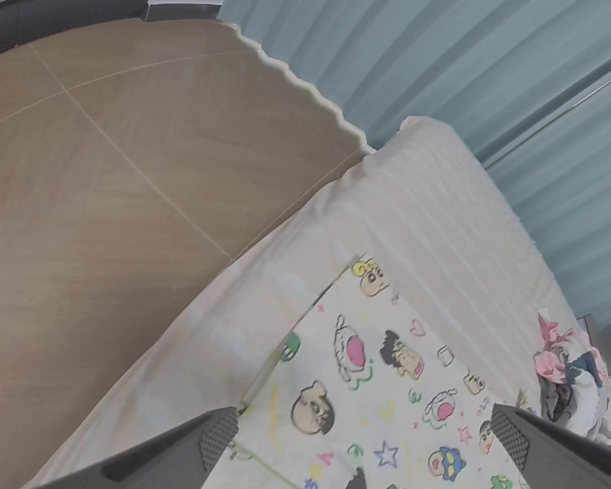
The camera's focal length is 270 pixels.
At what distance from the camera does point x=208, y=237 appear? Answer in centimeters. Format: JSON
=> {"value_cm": 70.7}
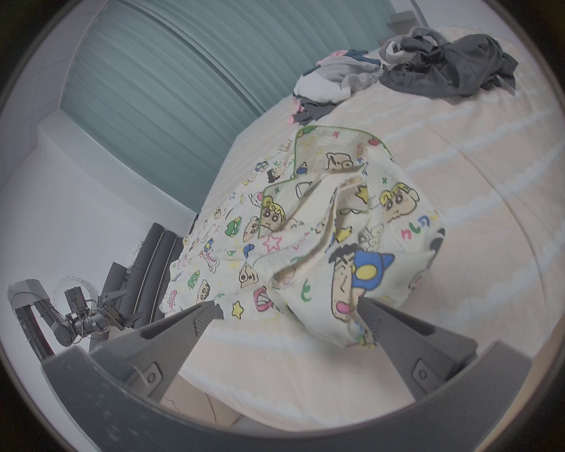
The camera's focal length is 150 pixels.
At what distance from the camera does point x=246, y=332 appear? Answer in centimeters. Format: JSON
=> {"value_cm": 15.4}
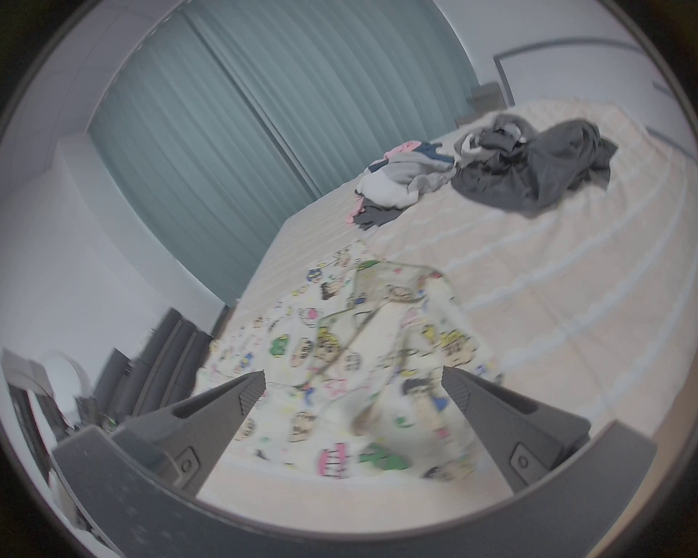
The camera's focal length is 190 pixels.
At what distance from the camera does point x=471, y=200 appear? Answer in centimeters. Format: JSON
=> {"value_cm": 32.9}
